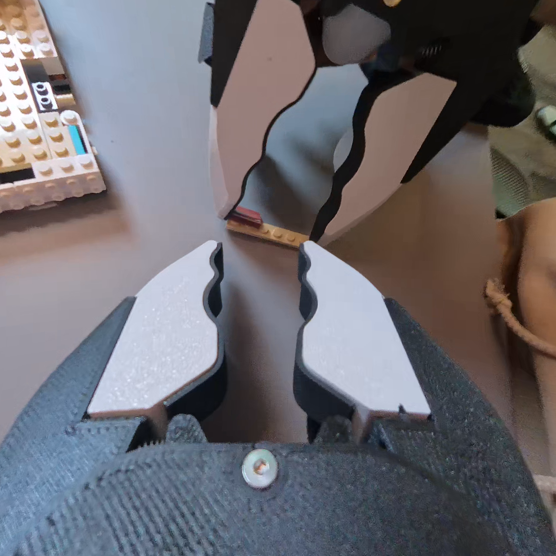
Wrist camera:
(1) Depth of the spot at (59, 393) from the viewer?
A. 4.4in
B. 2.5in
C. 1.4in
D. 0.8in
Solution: B. 2.5in
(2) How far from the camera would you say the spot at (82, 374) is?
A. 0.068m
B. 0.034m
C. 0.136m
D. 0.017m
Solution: A. 0.068m
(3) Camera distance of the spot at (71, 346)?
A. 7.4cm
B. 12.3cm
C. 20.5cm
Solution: B. 12.3cm
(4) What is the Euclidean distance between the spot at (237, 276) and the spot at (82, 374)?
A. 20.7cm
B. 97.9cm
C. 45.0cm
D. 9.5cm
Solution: D. 9.5cm
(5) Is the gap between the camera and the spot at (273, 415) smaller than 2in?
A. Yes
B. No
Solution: B. No
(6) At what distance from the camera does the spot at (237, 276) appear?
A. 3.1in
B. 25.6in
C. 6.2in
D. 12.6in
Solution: C. 6.2in
